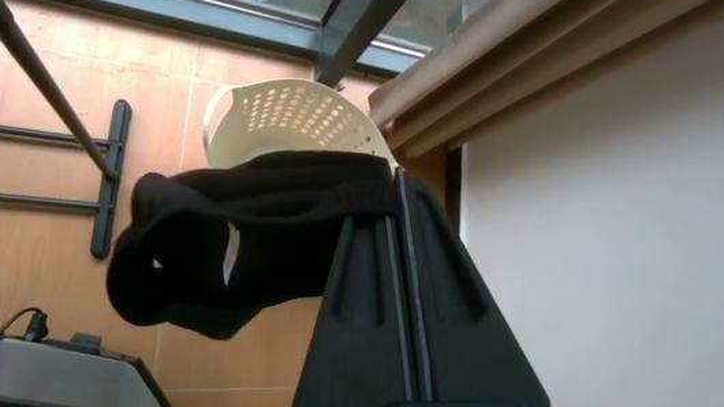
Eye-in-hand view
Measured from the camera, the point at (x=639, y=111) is 89 cm away.
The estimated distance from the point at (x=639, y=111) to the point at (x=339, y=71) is 76 cm.
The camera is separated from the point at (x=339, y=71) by 128 cm.
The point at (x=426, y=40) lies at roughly 144 cm from the camera.
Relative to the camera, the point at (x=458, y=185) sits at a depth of 144 cm.
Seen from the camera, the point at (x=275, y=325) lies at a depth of 123 cm.
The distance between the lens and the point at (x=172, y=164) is 120 cm.
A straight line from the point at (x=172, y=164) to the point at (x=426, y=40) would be 88 cm long.
